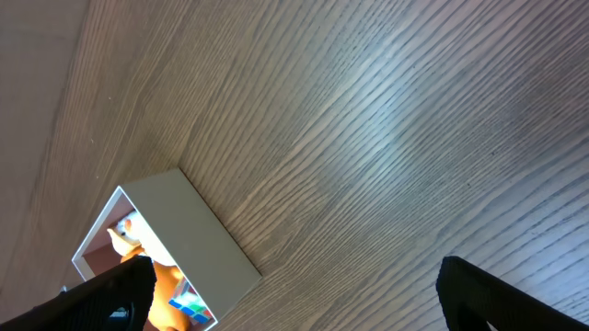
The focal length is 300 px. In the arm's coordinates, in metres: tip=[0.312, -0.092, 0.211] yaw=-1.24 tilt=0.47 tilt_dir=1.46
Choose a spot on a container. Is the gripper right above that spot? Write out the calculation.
Container: pixel (192, 229)
Spot straight below the gripper: (388, 152)
Offset right in the image ~ -0.219 m
Offset up in the image ~ -0.107 m
Image right, in the arm's axes = (cos(yaw), sin(yaw)) = (cos(-1.24), sin(-1.24)) = (0.325, -0.946)
Image up, in the arm's axes = (-sin(yaw), cos(yaw)) = (0.946, 0.325)
Move = offset right * image right + offset up * image up = -0.219 * (0.325, -0.946) + (-0.107) * (0.946, 0.325) = (-0.172, 0.172) m
Goal = tip + move = (0.312, -0.092) + (-0.172, 0.172) = (0.140, 0.080) m
Length of the move = sqrt((-0.172)**2 + 0.172**2) = 0.243 m
Lined up (within 0.02 m)? 0.243 >= 0.02, so no
